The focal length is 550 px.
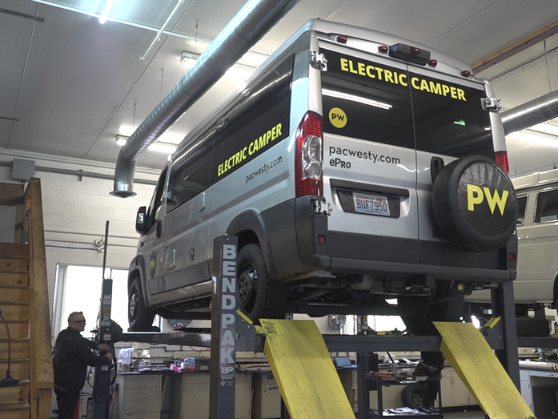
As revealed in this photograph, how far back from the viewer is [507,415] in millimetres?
3457

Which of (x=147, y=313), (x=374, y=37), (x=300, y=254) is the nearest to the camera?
(x=300, y=254)

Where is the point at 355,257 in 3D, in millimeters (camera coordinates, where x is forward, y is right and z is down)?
(3522, 486, 307)

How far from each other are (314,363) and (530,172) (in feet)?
47.4

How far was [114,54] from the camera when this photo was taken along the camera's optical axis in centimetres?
921

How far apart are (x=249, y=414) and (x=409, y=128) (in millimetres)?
8971

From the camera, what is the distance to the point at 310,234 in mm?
3358

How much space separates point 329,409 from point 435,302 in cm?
177

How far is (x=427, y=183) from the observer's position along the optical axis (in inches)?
155

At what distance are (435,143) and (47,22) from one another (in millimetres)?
6644

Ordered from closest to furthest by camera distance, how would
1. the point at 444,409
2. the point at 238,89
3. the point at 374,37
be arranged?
the point at 374,37, the point at 238,89, the point at 444,409

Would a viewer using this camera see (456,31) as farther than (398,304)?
Yes

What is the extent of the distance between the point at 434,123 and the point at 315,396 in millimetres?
2193

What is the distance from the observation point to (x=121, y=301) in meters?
14.2

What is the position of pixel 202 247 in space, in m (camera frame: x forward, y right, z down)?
(5.12, -0.71, 0.36)

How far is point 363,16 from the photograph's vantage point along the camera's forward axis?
8127 mm

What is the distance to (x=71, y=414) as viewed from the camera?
25.7ft

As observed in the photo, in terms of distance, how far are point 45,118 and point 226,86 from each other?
14.3ft

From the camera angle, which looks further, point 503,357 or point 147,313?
point 147,313

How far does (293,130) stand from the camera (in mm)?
3604

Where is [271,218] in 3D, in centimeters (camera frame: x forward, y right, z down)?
(375, -5, 6)

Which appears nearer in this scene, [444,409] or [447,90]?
[447,90]

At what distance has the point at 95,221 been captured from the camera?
14.1 meters
